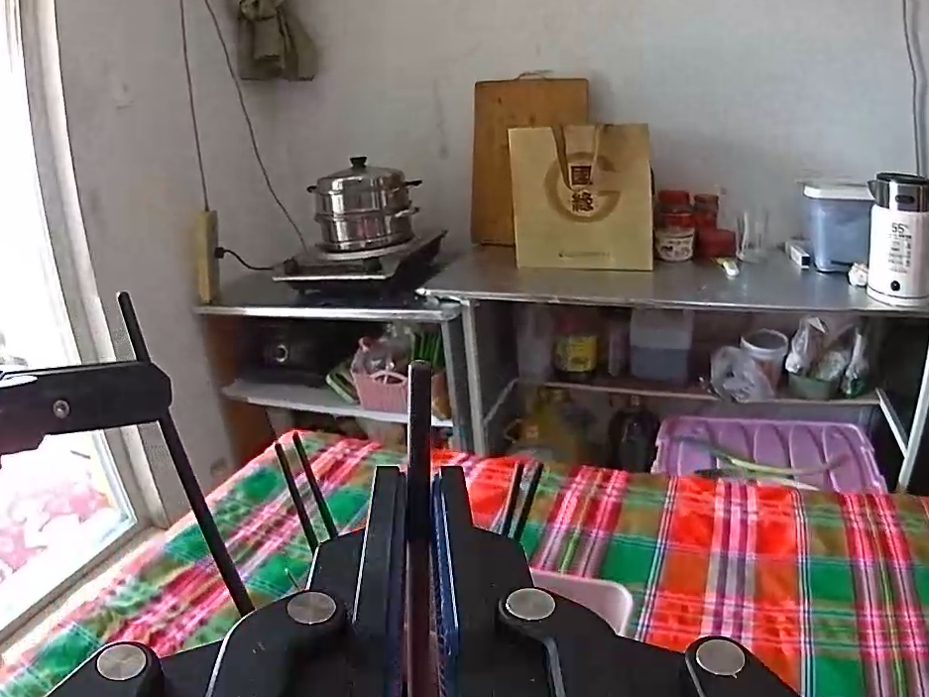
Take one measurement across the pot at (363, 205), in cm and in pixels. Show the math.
Real size ~ 23.8 cm
Edge pixels: (314, 208), (410, 198)
Apparent size = sqrt((410 - 314)**2 + (208 - 198)**2) = 97 px
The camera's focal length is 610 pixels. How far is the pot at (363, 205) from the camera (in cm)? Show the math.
Depth = focal length * real size / apparent size = 610 * 23.8 / 97 = 149.7 cm
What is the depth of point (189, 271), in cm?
151.8
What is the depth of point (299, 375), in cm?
161.0
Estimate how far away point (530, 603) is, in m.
0.080
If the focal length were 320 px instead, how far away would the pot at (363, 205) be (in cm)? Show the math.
Depth = focal length * real size / apparent size = 320 * 23.8 / 97 = 78.5 cm
